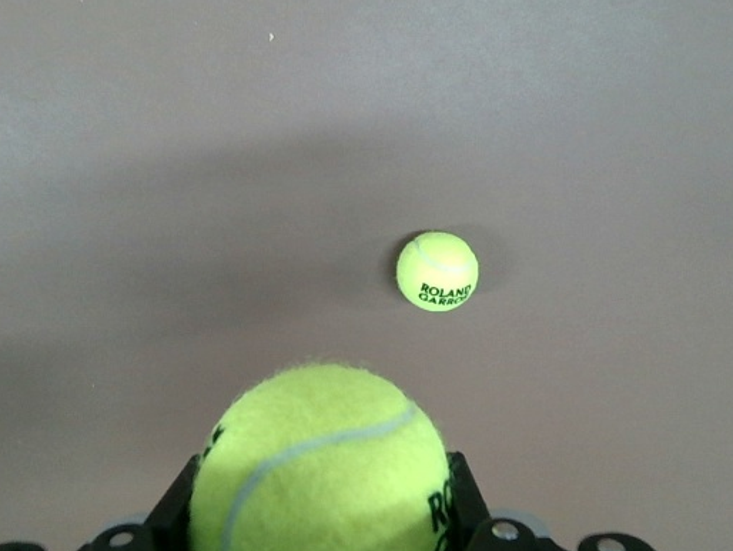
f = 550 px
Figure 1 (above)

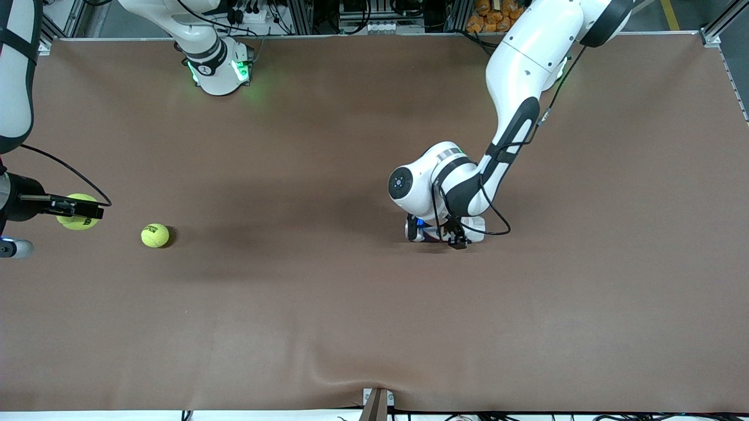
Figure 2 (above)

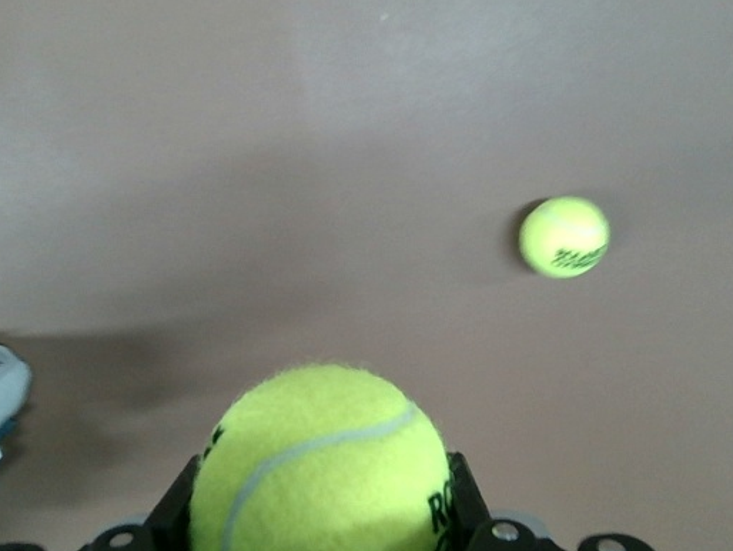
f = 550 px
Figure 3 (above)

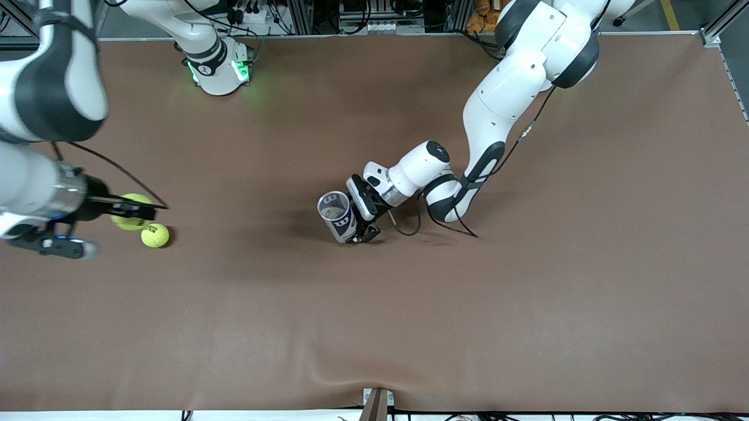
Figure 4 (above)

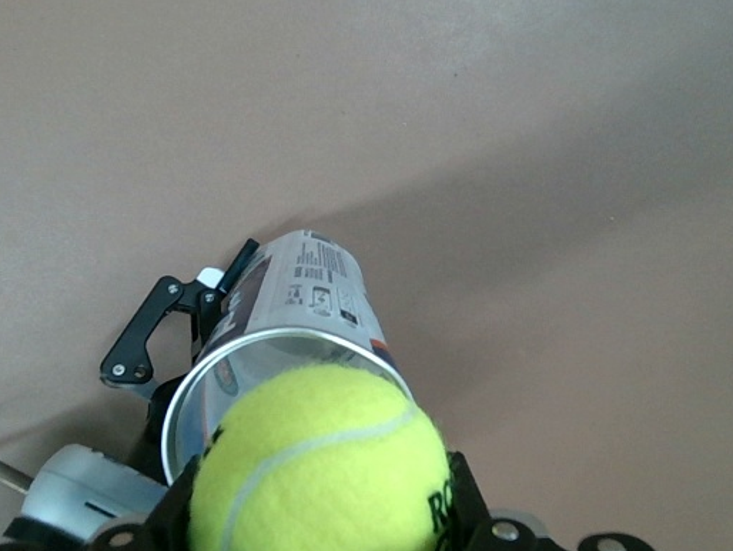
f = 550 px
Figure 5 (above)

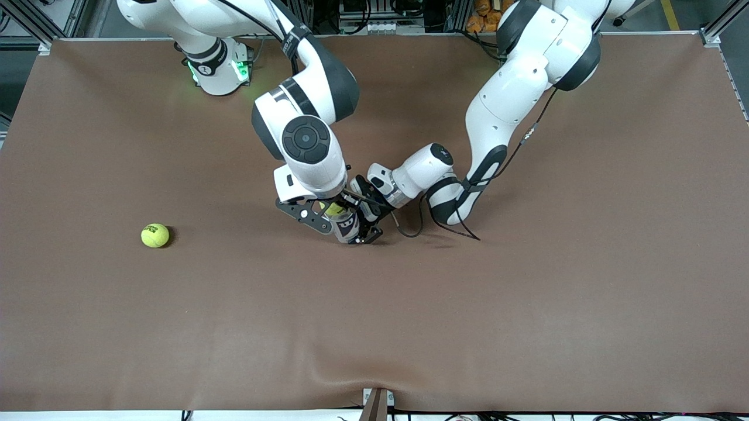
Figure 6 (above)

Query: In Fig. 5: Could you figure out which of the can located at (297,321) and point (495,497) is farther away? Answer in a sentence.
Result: Point (495,497) is further away.
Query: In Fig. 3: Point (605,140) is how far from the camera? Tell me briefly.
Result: Around 48 cm.
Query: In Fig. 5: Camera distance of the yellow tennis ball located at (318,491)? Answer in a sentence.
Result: I'd say 11 cm.
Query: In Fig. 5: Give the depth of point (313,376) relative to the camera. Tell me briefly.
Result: Maybe 14 cm.
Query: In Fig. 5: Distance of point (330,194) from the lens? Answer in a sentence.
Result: It's about 35 cm away.
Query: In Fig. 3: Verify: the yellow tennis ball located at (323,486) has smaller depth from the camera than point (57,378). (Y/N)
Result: Y
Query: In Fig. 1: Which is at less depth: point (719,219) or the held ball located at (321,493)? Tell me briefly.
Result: Looks like the held ball located at (321,493).
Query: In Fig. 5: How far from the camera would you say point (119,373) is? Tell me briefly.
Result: Around 26 cm.
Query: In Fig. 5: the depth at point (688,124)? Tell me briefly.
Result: Roughly 36 cm.
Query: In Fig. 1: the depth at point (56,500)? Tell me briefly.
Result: About 58 cm from the camera.
